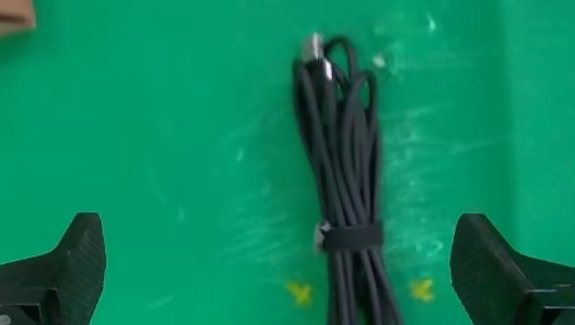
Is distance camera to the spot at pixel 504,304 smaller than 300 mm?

yes

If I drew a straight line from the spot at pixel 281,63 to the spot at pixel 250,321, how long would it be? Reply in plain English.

Looks like 145 mm.

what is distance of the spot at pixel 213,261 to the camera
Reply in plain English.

About 310 mm from the camera.

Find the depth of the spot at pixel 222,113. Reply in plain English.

Maybe 297 mm.

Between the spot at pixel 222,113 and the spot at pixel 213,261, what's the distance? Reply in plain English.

Roughly 84 mm.

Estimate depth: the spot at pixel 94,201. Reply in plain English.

319 mm.

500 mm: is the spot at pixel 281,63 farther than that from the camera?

no

